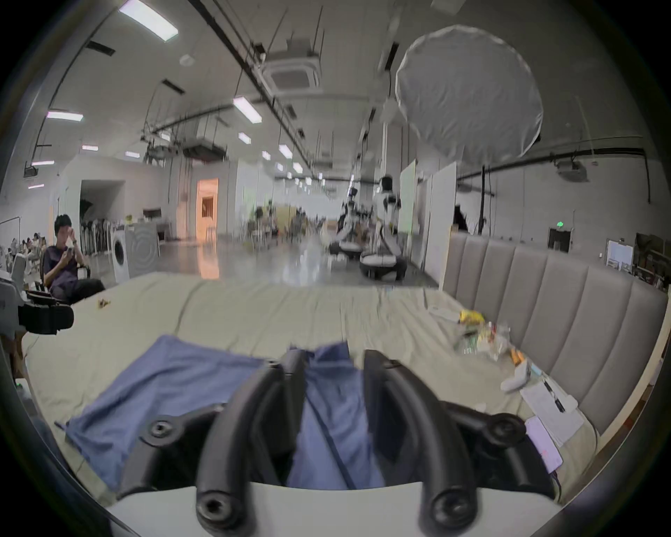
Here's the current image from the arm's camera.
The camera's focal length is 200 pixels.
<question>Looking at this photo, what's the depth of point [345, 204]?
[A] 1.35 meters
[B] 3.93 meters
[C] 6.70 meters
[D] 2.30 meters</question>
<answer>B</answer>
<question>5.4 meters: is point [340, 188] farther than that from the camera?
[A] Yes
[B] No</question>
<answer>A</answer>
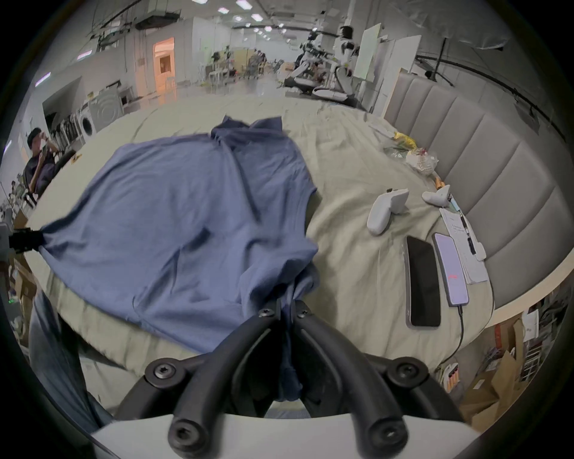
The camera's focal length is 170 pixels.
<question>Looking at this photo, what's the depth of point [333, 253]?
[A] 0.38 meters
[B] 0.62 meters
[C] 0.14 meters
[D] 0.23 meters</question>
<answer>D</answer>
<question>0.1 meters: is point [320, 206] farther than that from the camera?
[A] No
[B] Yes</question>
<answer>B</answer>
